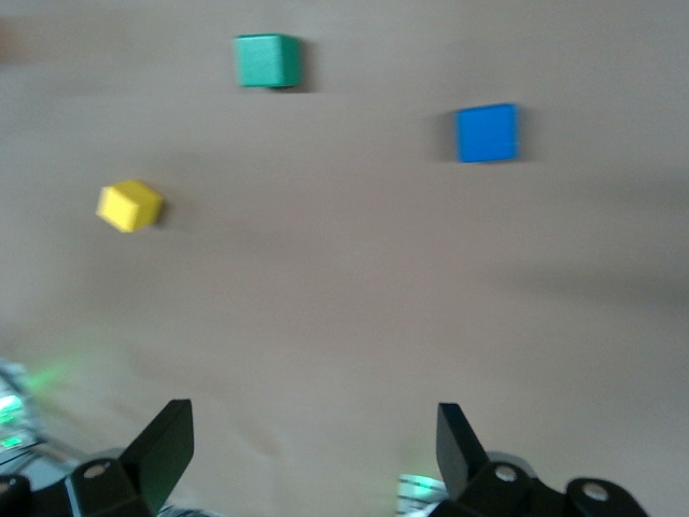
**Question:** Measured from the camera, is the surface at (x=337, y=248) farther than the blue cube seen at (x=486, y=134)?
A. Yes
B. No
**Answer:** A. Yes

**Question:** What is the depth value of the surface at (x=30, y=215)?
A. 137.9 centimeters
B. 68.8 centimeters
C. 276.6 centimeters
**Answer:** B. 68.8 centimeters

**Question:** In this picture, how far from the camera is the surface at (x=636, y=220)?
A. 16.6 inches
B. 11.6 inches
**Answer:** A. 16.6 inches

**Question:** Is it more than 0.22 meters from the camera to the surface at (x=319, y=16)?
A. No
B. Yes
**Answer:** B. Yes

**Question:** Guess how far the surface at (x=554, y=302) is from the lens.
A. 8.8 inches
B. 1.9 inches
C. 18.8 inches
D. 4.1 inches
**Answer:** C. 18.8 inches

